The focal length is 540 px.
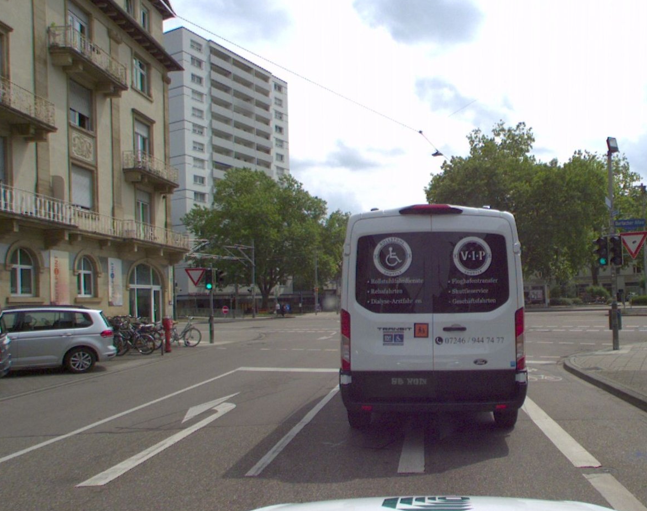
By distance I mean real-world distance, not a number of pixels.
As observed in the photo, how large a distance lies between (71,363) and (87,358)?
34 cm

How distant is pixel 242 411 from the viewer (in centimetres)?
770

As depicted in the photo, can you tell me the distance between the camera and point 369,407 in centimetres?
503

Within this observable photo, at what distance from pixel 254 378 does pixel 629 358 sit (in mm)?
8204

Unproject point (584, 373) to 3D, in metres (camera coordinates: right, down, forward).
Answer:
(4.88, 2.16, 9.17)

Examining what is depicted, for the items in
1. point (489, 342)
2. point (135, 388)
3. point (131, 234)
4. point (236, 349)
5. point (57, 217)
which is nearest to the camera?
point (489, 342)

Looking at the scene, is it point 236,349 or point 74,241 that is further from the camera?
point 74,241

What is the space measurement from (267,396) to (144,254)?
22872mm

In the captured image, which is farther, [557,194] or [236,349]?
[557,194]

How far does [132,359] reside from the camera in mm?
17436

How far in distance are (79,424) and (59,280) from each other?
17178 millimetres

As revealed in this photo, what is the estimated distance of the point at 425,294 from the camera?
5.28 metres

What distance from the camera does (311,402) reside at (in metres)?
8.10

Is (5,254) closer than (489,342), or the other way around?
(489,342)

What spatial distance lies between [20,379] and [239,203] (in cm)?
6731

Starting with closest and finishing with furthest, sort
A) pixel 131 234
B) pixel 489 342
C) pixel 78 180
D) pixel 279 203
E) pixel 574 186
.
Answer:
pixel 489 342, pixel 78 180, pixel 131 234, pixel 574 186, pixel 279 203

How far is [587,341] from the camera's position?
54.2 ft

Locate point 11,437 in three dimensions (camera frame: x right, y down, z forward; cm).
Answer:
(-391, 236, 762)

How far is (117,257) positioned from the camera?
2782cm

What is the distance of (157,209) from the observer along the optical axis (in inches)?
1264

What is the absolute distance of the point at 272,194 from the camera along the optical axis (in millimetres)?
81730

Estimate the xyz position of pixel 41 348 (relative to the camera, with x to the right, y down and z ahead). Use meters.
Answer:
(-6.48, 2.25, 14.03)

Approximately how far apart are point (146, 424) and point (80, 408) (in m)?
2.50
